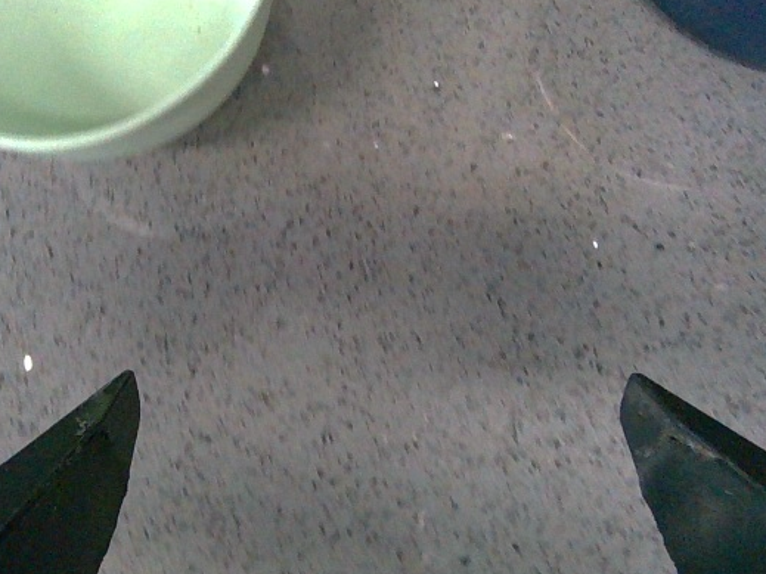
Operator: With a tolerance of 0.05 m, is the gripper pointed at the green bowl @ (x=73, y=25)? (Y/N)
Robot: N
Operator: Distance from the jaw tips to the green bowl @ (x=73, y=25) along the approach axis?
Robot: ~0.181 m
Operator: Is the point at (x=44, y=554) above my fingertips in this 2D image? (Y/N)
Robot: N
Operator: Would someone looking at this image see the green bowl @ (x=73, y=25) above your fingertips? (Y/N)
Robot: Y
